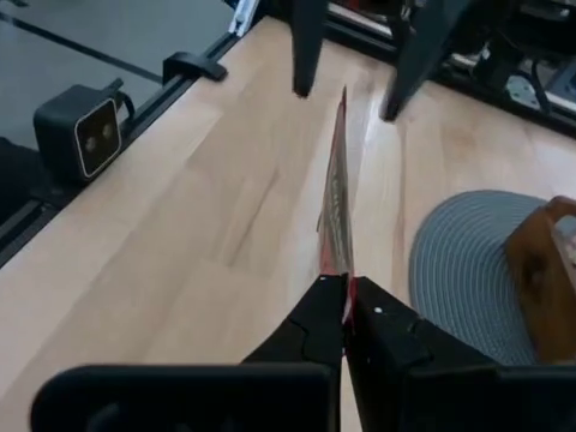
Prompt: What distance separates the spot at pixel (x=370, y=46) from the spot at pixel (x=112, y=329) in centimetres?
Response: Approximately 52.9cm.

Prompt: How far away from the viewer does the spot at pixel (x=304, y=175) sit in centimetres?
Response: Approximately 34.2cm.

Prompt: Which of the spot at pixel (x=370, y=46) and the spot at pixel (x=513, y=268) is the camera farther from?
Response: The spot at pixel (x=370, y=46).

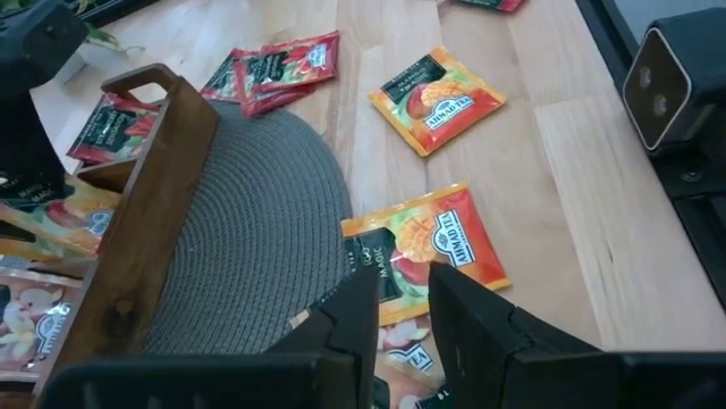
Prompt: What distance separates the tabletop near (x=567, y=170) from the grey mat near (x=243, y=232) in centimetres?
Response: Approximately 20.1cm.

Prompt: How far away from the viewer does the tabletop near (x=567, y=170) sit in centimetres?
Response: Approximately 19.0cm.

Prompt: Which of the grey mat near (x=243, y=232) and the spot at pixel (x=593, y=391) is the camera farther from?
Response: The grey mat near (x=243, y=232).

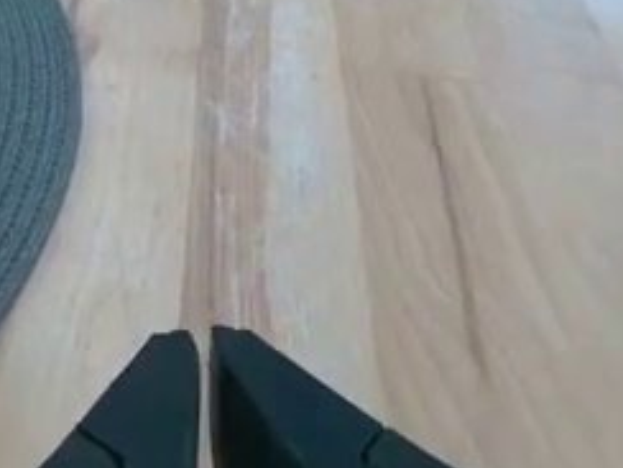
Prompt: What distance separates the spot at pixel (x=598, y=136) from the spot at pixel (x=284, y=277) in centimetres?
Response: Approximately 12.1cm.

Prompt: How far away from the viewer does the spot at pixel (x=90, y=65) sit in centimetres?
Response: Approximately 26.3cm.

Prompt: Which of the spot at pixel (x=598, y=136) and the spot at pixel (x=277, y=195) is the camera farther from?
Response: The spot at pixel (x=598, y=136).

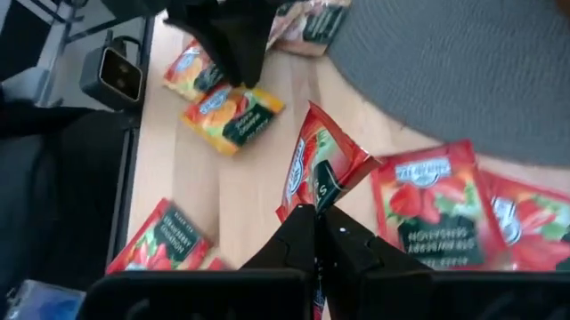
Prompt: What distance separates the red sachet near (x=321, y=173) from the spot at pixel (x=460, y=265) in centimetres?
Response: Approximately 12.2cm.

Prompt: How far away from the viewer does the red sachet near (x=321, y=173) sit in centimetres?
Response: Approximately 10.5cm.

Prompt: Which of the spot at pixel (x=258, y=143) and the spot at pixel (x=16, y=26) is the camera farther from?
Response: The spot at pixel (x=16, y=26).

